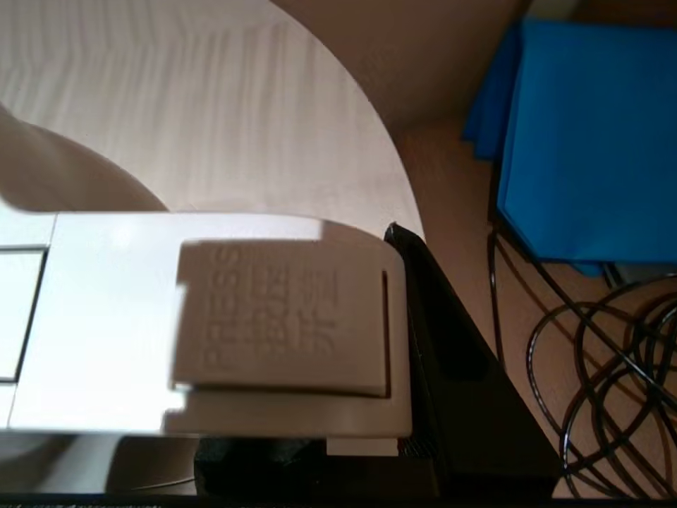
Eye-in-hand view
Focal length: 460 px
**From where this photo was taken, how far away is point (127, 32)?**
310 mm

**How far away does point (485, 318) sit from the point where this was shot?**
533 mm

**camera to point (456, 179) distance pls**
604 mm

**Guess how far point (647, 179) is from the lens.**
486 mm

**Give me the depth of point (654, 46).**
473 mm

